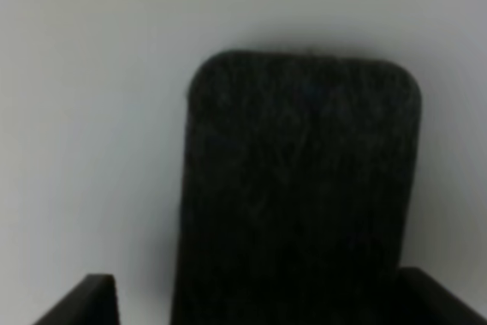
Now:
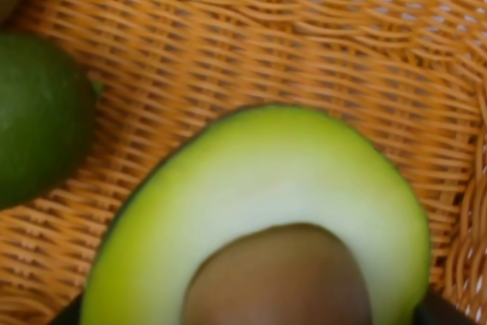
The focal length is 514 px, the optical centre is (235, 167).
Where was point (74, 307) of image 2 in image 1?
on the gripper
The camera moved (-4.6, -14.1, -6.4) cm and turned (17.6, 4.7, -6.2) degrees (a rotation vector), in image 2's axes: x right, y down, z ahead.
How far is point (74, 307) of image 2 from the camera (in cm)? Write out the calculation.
Same point in image 1: it moves with the camera, so can't triangulate
Depth by eye ~ 11.4 cm
